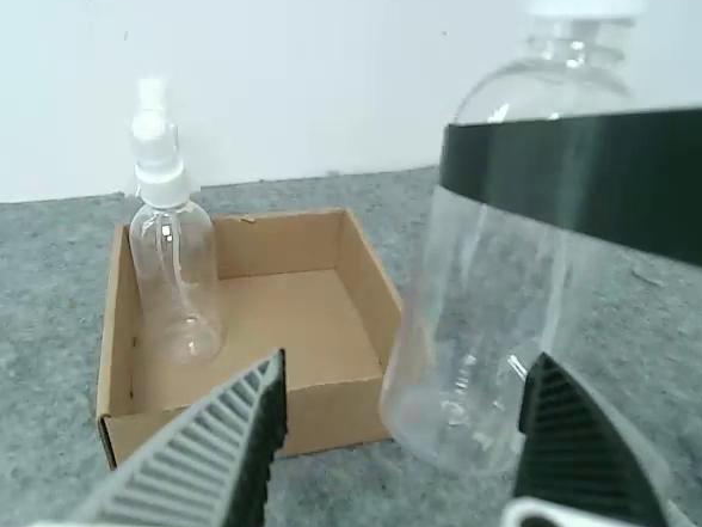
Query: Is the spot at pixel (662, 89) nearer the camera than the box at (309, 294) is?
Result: No.
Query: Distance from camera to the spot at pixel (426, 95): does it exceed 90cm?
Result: No.
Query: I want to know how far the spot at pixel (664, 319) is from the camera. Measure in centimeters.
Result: 45.0cm.
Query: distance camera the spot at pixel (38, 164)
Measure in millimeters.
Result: The camera is 497mm from the spot at pixel (38, 164).
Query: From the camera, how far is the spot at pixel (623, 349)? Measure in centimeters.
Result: Depth: 41.8cm.
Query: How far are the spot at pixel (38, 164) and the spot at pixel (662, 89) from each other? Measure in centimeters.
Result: The distance is about 69.9cm.
